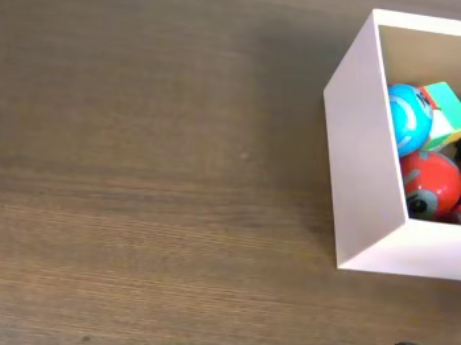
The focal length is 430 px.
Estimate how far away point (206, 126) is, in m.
0.402
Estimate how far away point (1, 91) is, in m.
0.394
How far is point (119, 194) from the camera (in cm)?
36.4
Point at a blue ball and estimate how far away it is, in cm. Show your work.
Pixel: (407, 101)
Edge pixels: (407, 85), (417, 149)
Size in pixels = sqrt((417 - 407)^2 + (149 - 85)^2) = 65 px
Physical size: about 5.1 cm
Distance from the camera = focal length * physical size / size in pixels = 430 * 5.1 / 65 = 33.7 cm
